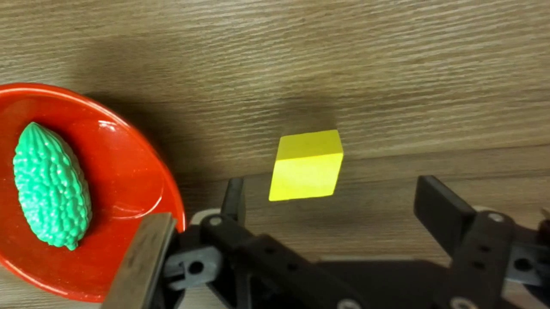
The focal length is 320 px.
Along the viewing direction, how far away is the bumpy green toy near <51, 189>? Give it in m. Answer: 0.211
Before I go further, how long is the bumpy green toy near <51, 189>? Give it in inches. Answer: 3.8
